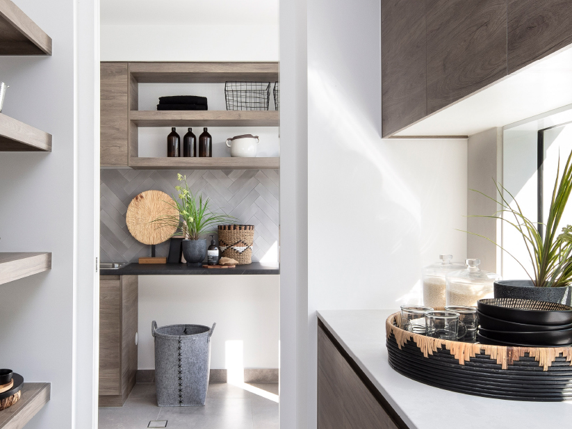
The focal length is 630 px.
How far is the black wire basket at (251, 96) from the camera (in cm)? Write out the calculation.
Opposite edges: (224, 96), (278, 96)
Physical size ≈ 37.5 cm
Size in pixels = 278 − 224 = 54 px
Distance = focal length × physical size ÷ size in pixels = 630 × 37.5 ÷ 54 = 437.5 cm
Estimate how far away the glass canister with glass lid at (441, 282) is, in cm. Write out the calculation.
Opposite edges: (452, 255), (427, 307)
Physical size ≈ 17.2 cm
Size in pixels = √((452 − 427)² + (307 − 255)²) = 58 px
Distance = focal length × physical size ÷ size in pixels = 630 × 17.2 ÷ 58 = 186.8 cm
